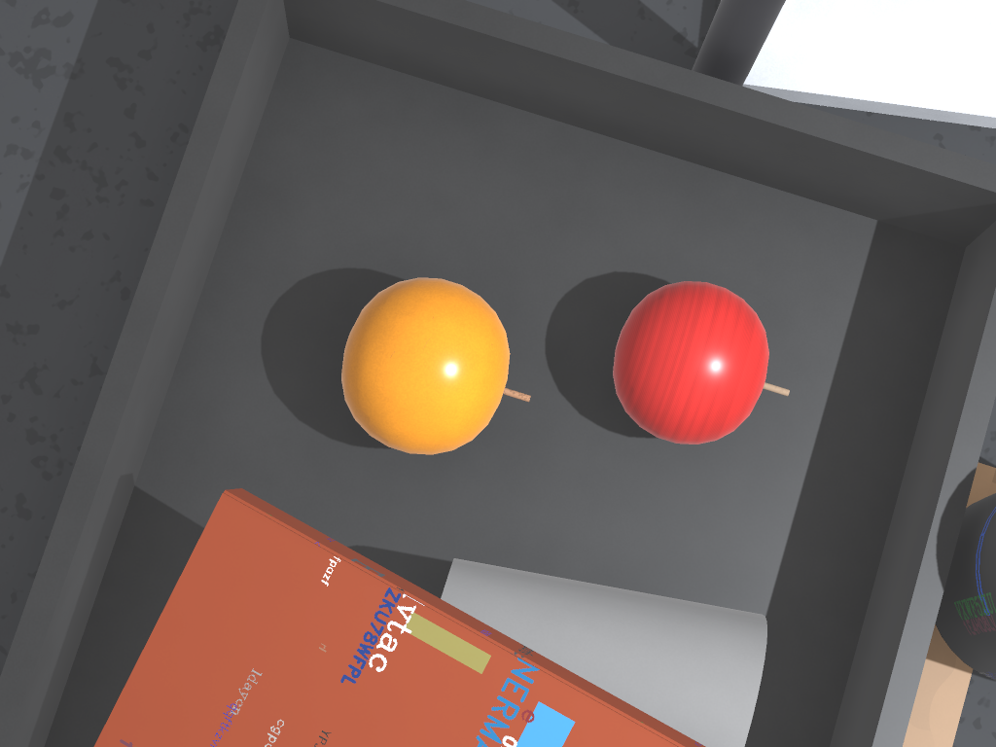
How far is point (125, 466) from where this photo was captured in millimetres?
749

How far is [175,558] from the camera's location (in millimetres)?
776

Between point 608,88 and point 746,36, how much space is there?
0.191ft

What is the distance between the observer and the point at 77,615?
2.444 ft

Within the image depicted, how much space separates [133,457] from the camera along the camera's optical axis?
760 mm

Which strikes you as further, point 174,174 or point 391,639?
point 174,174

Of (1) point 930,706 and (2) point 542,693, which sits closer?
(2) point 542,693

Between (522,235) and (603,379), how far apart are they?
65 mm

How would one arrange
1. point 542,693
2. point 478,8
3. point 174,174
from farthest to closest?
point 174,174 > point 478,8 > point 542,693

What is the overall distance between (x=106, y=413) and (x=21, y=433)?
87 mm

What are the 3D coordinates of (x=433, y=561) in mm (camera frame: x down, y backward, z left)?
(71, -780, 25)

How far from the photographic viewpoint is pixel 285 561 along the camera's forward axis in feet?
2.254

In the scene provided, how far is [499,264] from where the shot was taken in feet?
2.631

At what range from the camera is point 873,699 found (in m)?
0.723

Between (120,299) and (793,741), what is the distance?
308 mm

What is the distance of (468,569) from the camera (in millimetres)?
718

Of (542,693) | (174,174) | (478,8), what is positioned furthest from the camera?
(174,174)

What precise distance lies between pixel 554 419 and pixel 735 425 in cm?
7.5

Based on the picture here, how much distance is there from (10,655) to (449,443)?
0.171m

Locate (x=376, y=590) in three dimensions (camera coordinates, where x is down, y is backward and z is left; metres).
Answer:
(0.072, -0.681, 0.040)

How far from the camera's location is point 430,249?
80.2cm

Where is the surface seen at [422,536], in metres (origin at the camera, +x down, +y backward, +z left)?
(0.062, -0.782, 0.029)
